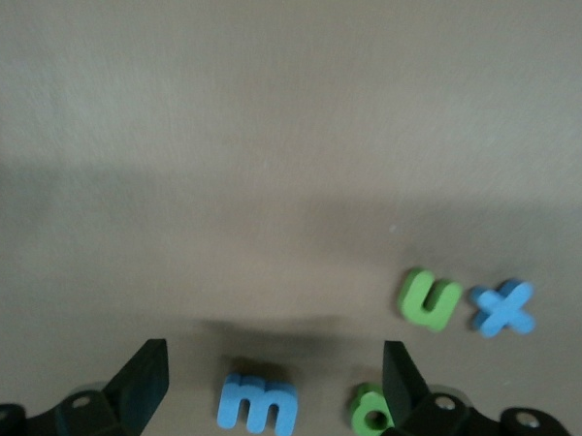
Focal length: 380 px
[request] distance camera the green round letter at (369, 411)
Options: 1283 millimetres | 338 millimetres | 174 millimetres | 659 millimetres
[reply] 174 millimetres
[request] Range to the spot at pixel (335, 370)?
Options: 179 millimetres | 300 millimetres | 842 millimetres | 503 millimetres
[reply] 179 millimetres
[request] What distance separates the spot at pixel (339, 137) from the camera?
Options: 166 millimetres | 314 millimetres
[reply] 166 millimetres
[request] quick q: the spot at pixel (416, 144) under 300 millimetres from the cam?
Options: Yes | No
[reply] Yes
